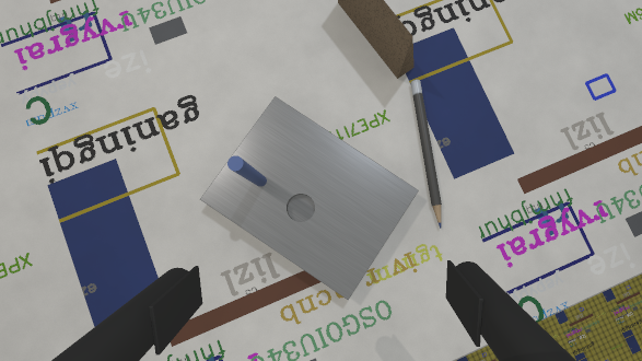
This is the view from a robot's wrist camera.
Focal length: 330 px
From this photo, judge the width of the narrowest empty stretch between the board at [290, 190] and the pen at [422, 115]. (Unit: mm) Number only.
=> 13
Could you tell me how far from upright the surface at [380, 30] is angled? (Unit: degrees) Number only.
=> 0
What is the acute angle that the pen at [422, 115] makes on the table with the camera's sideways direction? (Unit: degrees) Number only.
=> 83
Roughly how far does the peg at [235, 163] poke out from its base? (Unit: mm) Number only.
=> 68
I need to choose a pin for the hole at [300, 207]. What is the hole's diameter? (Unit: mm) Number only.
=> 24
